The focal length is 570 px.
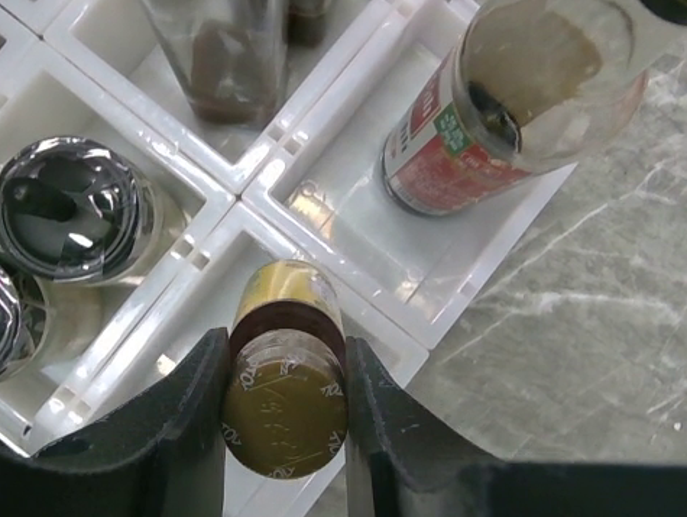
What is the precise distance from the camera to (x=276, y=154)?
10.77 inches

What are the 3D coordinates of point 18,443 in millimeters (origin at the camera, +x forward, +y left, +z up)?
(293, 176, -100)

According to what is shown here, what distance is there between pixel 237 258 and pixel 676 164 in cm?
29.2

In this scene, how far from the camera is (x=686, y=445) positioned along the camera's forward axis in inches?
14.71

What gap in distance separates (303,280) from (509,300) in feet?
0.77

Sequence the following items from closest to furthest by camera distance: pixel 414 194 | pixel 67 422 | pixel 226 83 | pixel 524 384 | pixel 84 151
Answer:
pixel 84 151 < pixel 67 422 < pixel 226 83 < pixel 414 194 < pixel 524 384

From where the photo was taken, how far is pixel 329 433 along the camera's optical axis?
0.270 feet

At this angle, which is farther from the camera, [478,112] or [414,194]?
[414,194]

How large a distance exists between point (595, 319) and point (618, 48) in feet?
0.84

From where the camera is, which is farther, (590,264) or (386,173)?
(590,264)

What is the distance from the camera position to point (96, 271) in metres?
0.23

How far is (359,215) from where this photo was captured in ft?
1.16

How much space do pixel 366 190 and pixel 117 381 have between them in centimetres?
18.4

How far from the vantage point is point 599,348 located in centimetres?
37.0

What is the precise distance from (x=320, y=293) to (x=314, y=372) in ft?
0.15

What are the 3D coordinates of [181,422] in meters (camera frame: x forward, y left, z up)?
(0.084, 0.025, -0.025)

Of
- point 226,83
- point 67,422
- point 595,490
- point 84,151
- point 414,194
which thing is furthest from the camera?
point 414,194

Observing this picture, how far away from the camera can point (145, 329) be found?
0.26 metres

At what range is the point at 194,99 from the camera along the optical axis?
0.31 m

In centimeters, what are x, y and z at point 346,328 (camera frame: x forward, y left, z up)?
(29.0, -0.1, -3.6)

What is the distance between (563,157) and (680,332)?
9.63 inches

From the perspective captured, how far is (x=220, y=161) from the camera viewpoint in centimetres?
27.0

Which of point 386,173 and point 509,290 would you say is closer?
point 386,173
